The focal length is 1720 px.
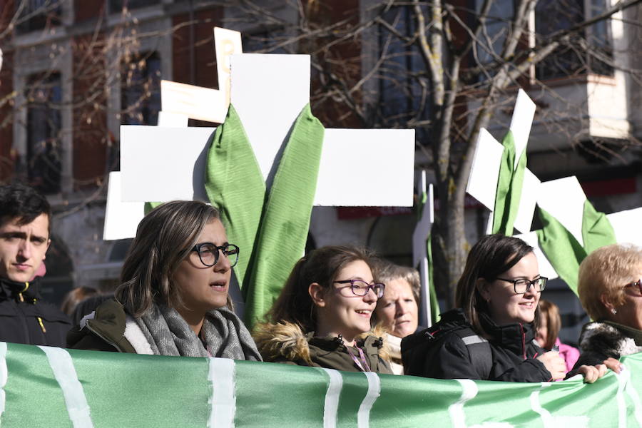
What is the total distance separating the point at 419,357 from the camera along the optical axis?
6.10 metres

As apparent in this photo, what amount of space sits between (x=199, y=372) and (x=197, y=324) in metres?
0.72

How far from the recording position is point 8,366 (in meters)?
4.17

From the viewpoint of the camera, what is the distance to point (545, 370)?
5877 millimetres

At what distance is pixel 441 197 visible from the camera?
15.2m

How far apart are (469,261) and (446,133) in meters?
8.92

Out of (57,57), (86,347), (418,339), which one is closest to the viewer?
(86,347)

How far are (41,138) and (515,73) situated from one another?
1694cm

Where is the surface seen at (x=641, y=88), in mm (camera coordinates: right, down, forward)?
(4001, -1562, 21460)

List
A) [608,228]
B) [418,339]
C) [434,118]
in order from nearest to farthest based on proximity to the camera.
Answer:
[418,339], [608,228], [434,118]

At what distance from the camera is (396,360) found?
7.71m

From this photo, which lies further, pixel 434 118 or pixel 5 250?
pixel 434 118

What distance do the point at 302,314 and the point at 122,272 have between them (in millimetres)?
1249

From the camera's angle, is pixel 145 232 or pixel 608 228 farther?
pixel 608 228

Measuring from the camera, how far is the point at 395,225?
2567cm

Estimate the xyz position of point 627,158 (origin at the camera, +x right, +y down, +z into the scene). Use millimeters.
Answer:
(3864, -706, 21691)

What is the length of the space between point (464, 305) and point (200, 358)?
197 cm

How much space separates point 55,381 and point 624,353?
9.11 ft

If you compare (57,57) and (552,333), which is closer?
(552,333)

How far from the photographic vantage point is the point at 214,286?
16.7 ft

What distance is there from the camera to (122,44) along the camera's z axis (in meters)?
22.4

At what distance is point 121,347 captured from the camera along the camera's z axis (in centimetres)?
464

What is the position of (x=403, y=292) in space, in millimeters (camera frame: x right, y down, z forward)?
(410, 392, 8560)
